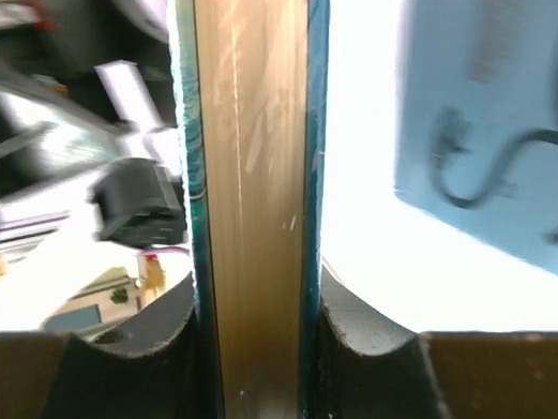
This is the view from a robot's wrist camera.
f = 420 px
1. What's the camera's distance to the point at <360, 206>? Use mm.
roughly 299 mm
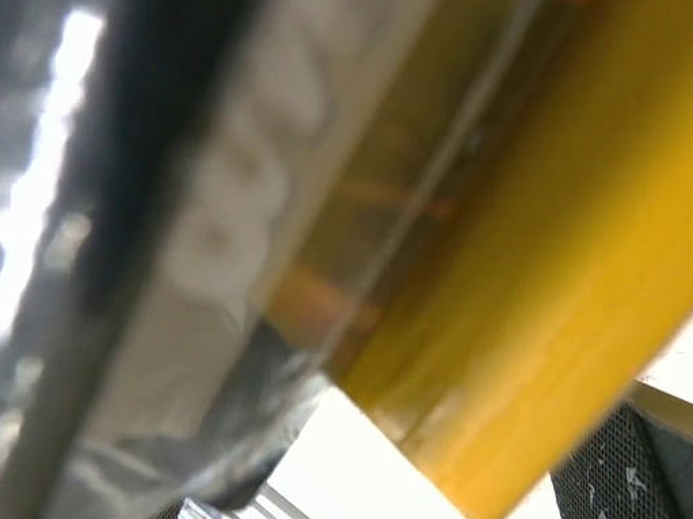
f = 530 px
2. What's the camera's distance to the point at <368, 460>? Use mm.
roughly 440 mm
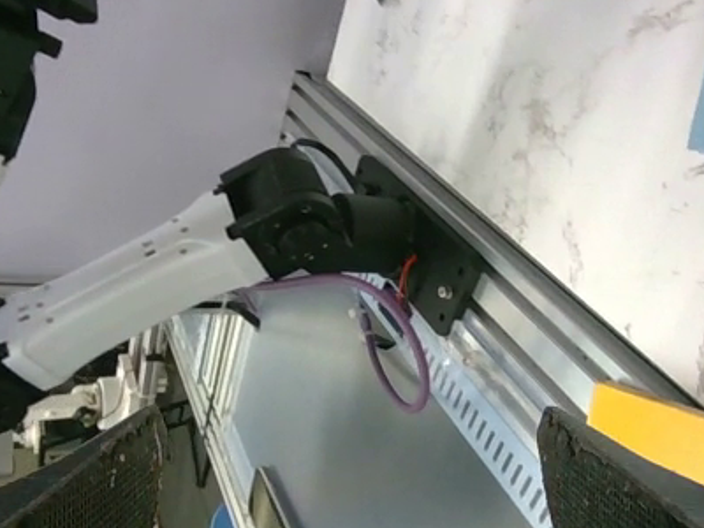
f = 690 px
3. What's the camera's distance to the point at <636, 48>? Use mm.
roughly 386 mm
